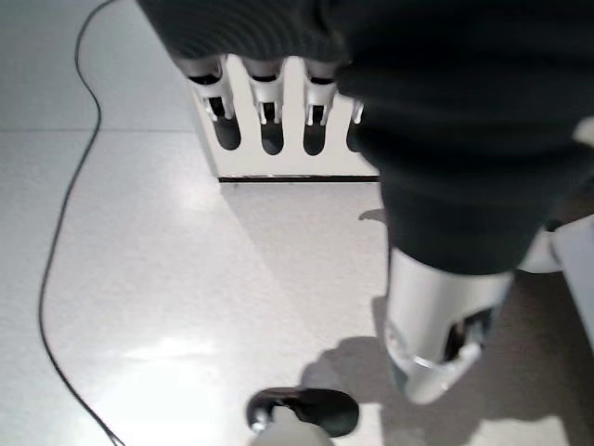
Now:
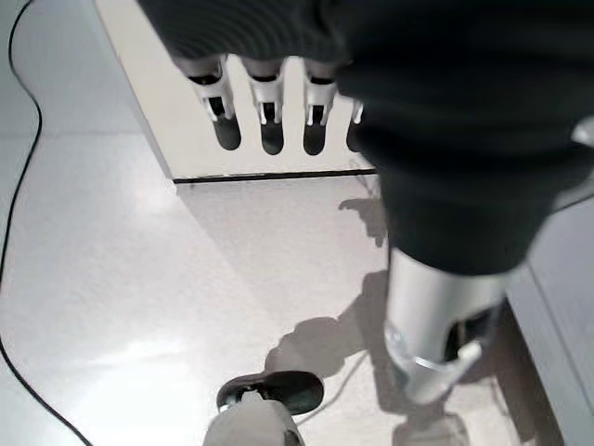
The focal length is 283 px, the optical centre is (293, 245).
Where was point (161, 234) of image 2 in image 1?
[203, 232]
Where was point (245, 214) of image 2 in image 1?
[287, 216]
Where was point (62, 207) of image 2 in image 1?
[113, 199]
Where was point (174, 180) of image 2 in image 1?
[220, 179]
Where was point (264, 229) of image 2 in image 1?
[305, 234]
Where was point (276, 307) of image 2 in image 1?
[313, 317]
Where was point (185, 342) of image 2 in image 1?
[217, 344]
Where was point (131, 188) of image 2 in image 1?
[178, 184]
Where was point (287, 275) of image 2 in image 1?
[327, 284]
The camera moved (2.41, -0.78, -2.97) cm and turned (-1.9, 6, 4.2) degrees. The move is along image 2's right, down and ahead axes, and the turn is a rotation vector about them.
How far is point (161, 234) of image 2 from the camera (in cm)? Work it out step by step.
Same point in image 1: (203, 232)
Lens distortion: small
Without the rotation = (203, 232) rotated by (1.9, -6, -4.2) degrees = (168, 230)
Disparity in x = 168 − 161 = 7 px, too small to triangulate
Depth by eye ≈ 58.2 cm
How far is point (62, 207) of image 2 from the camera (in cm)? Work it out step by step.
Same point in image 1: (113, 199)
Lens distortion: small
Without the rotation = (113, 199) rotated by (1.9, -6, -4.2) degrees = (63, 201)
Disparity in y = 201 − 207 = -6 px, too small to triangulate
Depth by eye ≈ 58.7 cm
